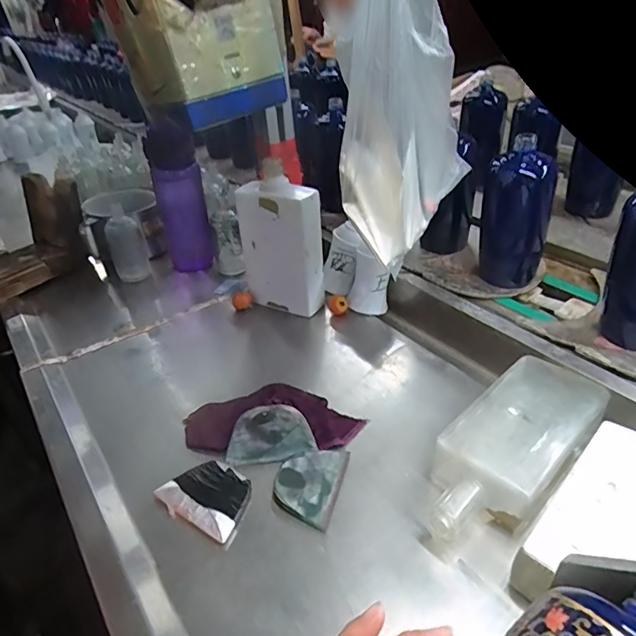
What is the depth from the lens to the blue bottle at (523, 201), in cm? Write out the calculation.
Edges: (530, 133), (500, 288)
Physical size across the view ≈ 20.6 cm
Size in the image = √((530 - 500)² + (288 - 133)²) = 158 px
Focal length ≈ 490 px
Depth = focal length · physical size / size in the image = 490 · 20.6 / 158 = 63.9 cm
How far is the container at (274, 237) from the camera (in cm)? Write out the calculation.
Edges: (275, 158), (283, 311)
Physical size across the view ≈ 20.9 cm
Size in the image = √((283 - 275)² + (311 - 158)²) = 153 px
Depth = focal length · physical size / size in the image = 490 · 20.9 / 153 = 66.9 cm
